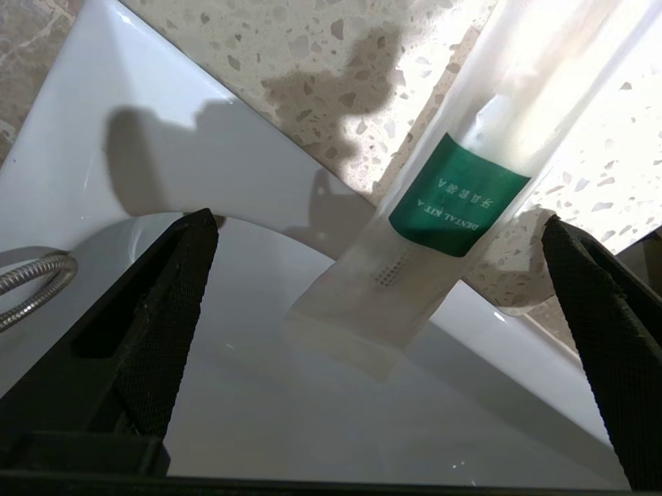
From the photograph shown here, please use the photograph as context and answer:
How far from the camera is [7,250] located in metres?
0.345

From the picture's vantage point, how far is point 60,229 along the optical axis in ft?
1.127

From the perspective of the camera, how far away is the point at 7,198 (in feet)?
1.066

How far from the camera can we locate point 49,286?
0.375 metres

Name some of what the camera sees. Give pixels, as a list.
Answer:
- white fixture (248, 413)
- packet (462, 193)
